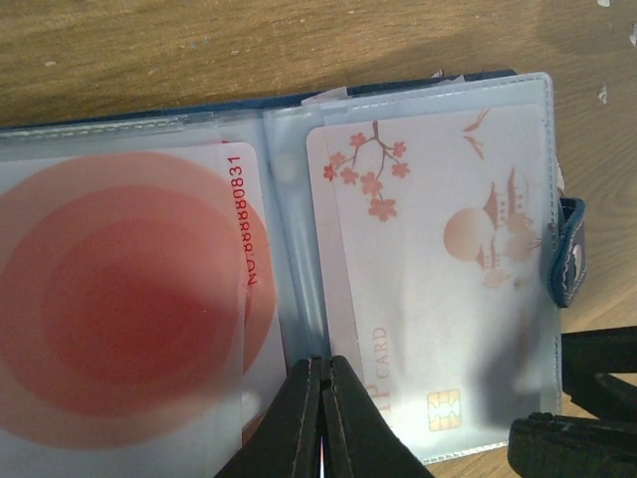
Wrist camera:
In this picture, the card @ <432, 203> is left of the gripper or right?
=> right
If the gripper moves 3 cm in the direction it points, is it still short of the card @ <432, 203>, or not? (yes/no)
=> No.
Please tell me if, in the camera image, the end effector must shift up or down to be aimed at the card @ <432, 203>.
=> up
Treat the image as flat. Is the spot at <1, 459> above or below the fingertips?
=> Below.
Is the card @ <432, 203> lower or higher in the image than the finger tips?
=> Higher.
